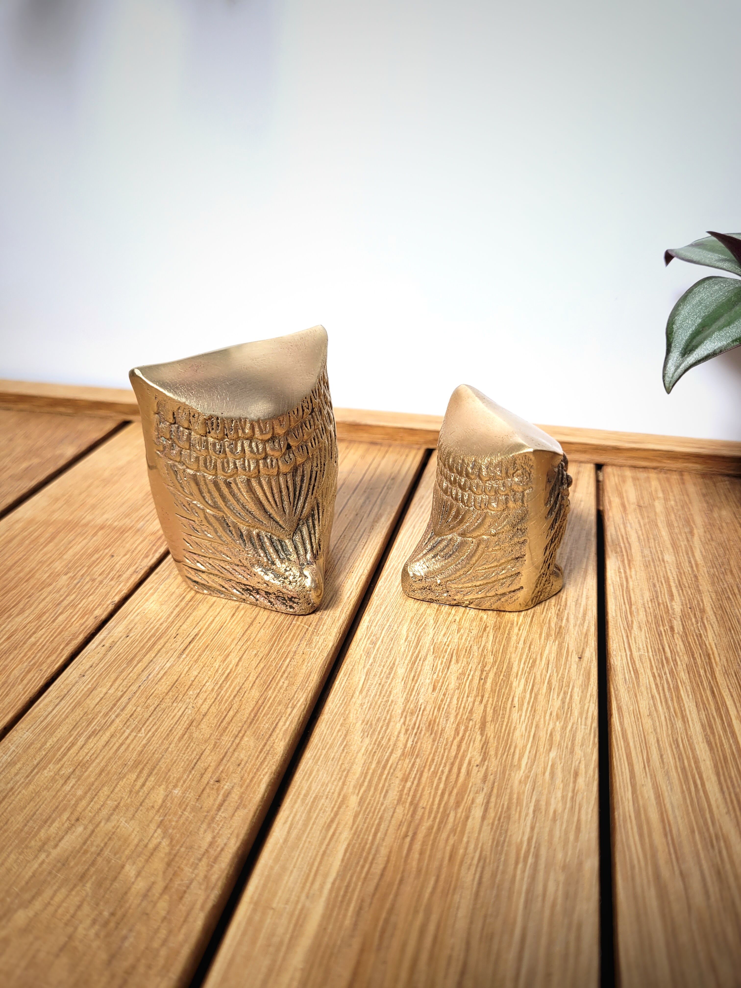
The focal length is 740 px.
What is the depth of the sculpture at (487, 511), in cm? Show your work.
Endpoints: (473, 387), (417, 599)
Real size ≈ 9.5 cm
Size in pixels = √((473 − 417)² + (599 − 387)²) = 219 px
Distance from the camera = focal length × real size / size in pixels = 740 × 9.5 / 219 = 32.1 cm
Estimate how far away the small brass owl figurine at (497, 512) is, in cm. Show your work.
Endpoints: (482, 392), (426, 601)
Real size ≈ 9.3 cm
Size in pixels = √((482 − 426)² + (601 − 392)²) = 216 px
Distance from the camera = focal length × real size / size in pixels = 740 × 9.3 / 216 = 31.9 cm
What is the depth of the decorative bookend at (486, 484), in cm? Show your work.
Endpoints: (465, 384), (465, 606)
Real size ≈ 9.6 cm
Size in pixels = 606 − 384 = 222 px
Distance from the camera = focal length × real size / size in pixels = 740 × 9.6 / 222 = 32.0 cm
